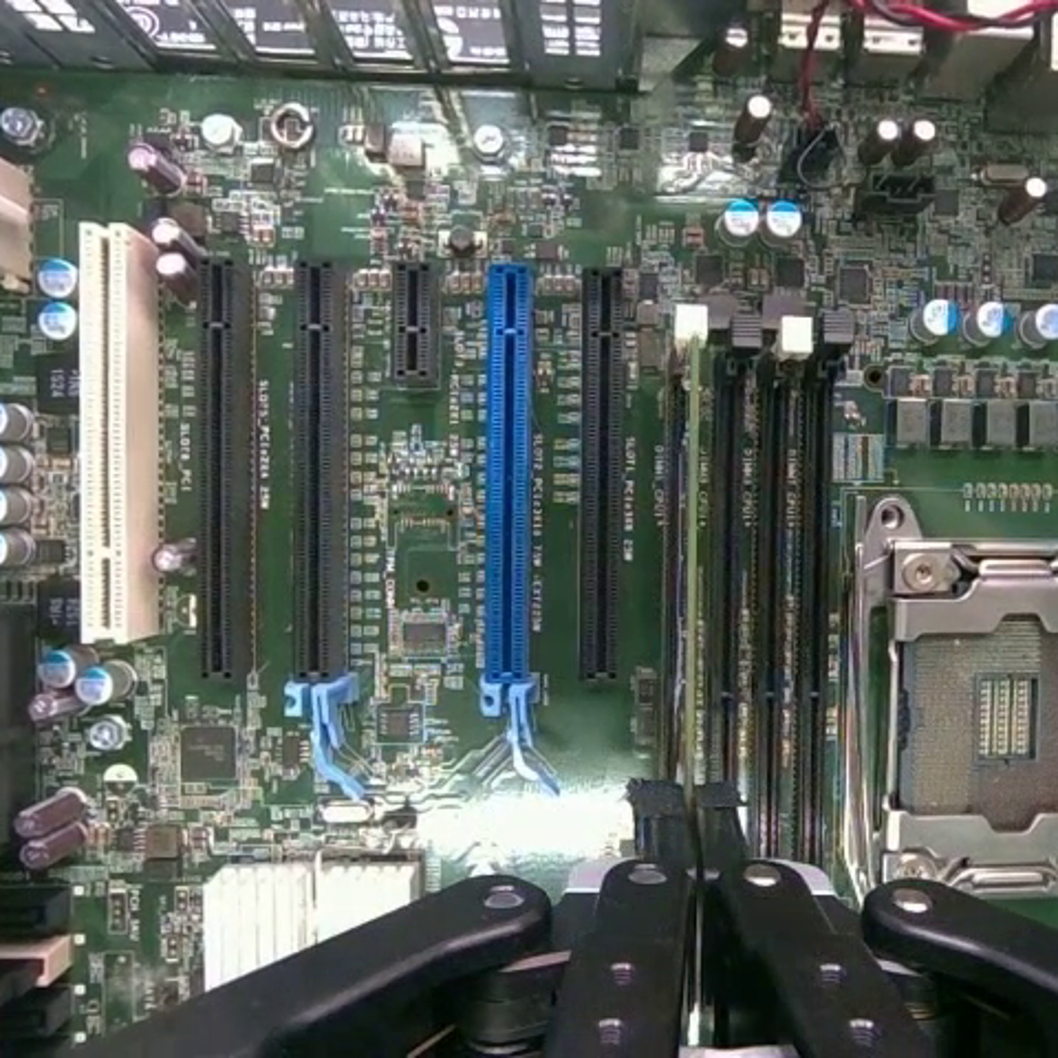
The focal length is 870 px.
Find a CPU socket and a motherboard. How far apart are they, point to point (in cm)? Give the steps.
CPU socket: pixel (1008, 750), depth ~ 20.3 cm
Motherboard: pixel (468, 463), depth ~ 19.5 cm
Difference in the image plane ~ 14.1 cm
Depth difference = 20.3 - 19.5 = 0.8 cm
Distance = sqrt(difference in the image plane**2 + depth difference**2) = sqrt(14.1**2 + 0.8**2) = 14.1 cm
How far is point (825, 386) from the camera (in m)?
0.20
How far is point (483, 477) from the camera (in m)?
0.20
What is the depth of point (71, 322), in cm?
18.0
